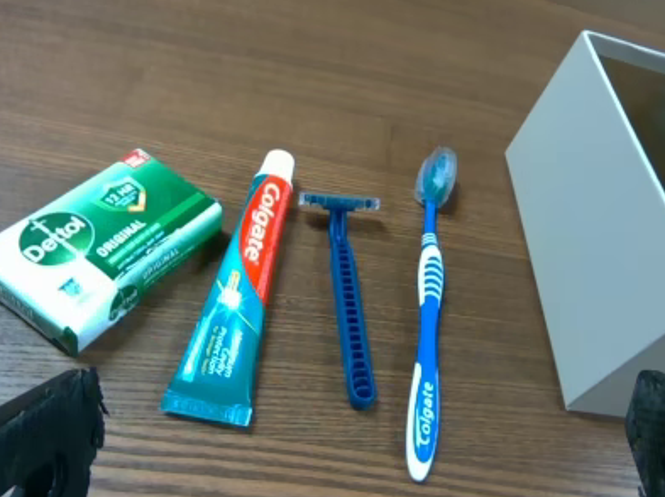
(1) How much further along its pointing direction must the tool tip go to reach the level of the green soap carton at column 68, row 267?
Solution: 10.9 cm from the fingertips.
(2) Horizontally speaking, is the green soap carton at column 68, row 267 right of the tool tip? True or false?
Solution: false
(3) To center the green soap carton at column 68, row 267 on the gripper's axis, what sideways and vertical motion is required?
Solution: It's 11.7 cm to the left and 4.5 cm down in the gripper's frame.
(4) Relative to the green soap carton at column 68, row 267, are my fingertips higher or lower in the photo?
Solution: The fingertips are lower in the photo.
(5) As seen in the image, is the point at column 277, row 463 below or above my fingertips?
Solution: The point at column 277, row 463 appears below the fingertips in the image.
